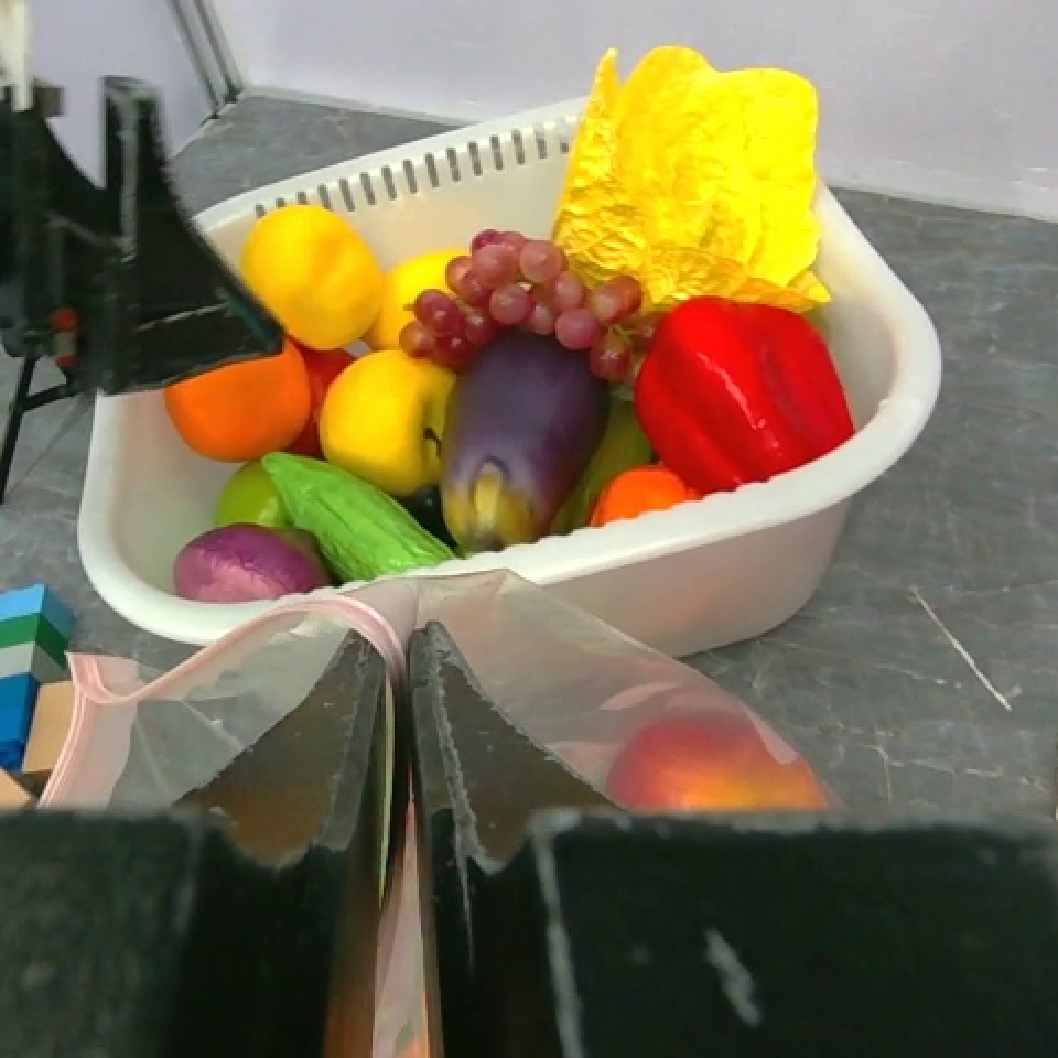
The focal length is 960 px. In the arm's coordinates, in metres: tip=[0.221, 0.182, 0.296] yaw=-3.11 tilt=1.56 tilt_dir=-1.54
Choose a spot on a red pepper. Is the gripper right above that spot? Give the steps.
Red pepper: at (739, 397)
Going straight down, the gripper lands at: (570, 1025)
Error right in the image ≈ 0.096 m
Error up in the image ≈ 0.182 m
Image right, in the arm's axes = (cos(yaw), sin(yaw)) = (cos(-3.11), sin(-3.11)) = (-1.000, -0.032)
Image up, in the arm's axes = (-sin(yaw), cos(yaw)) = (0.032, -1.000)
Move = error right · image right + error up · image up = 0.096 · (-1.000, -0.032) + 0.182 · (0.032, -1.000) = (-0.090, -0.185) m
New position = tip + move = (0.221, 0.182) + (-0.090, -0.185) = (0.131, -0.003) m
Distance to move = √((-0.090)² + (-0.185)²) = 0.206 m
Lined up (within 0.02 m)? 0.206 ≥ 0.02, so no
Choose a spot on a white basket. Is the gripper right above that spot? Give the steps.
White basket: at (759, 534)
Going straight down, the gripper lands at: (570, 1025)
Error right in the image ≈ 0.094 m
Error up in the image ≈ 0.137 m
Image right, in the arm's axes = (cos(yaw), sin(yaw)) = (cos(-3.11), sin(-3.11)) = (-1.000, -0.032)
Image up, in the arm's axes = (-sin(yaw), cos(yaw)) = (0.032, -1.000)
Move = error right · image right + error up · image up = 0.094 · (-1.000, -0.032) + 0.137 · (0.032, -1.000) = (-0.090, -0.140) m
New position = tip + move = (0.221, 0.182) + (-0.090, -0.140) = (0.131, 0.042) m
Distance to move = √((-0.090)² + (-0.140)²) = 0.166 m
Lined up (within 0.02 m)? 0.166 ≥ 0.02, so no
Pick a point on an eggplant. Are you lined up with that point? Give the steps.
Eggplant: at (525, 424)
Going straight down, the gripper lands at: (570, 1025)
Error right in the image ≈ 0.014 m (measured in the arm's xy plane; from this camera angle, the point appears left of the landing spot)
Error up in the image ≈ 0.207 m
Image right, in the arm's axes = (cos(yaw), sin(yaw)) = (cos(-3.11), sin(-3.11)) = (-1.000, -0.032)
Image up, in the arm's axes = (-sin(yaw), cos(yaw)) = (0.032, -1.000)
Move = error right · image right + error up · image up = 0.014 · (-1.000, -0.032) + 0.207 · (0.032, -1.000) = (-0.007, -0.207) m
New position = tip + move = (0.221, 0.182) + (-0.007, -0.207) = (0.214, -0.025) m
Distance to move = √((-0.007)² + (-0.207)²) = 0.207 m
Lined up (within 0.02 m)? 0.207 ≥ 0.02, so no
